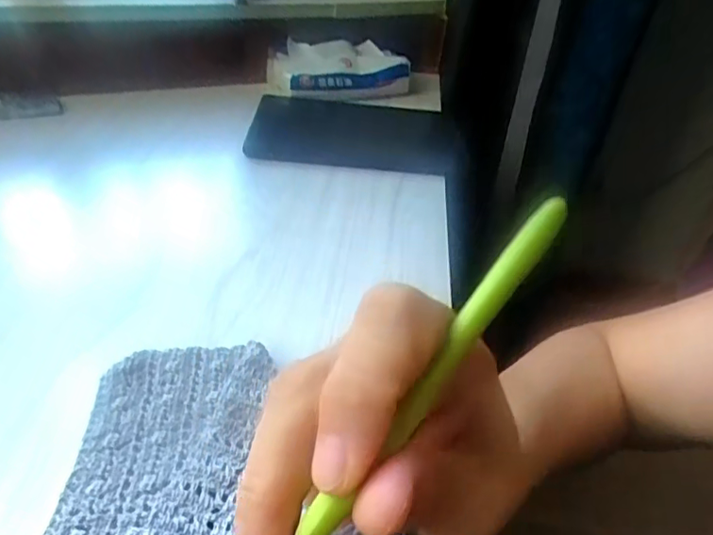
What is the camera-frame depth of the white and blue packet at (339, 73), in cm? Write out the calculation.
Edge pixels: (268, 67), (411, 70)
Real size across the view ≈ 18.6 cm
Apparent size = √((411 - 268)² + (70 - 67)²) = 143 px
Focal length ≈ 540 px
Depth = focal length × real size / apparent size = 540 × 18.6 / 143 = 70.2 cm
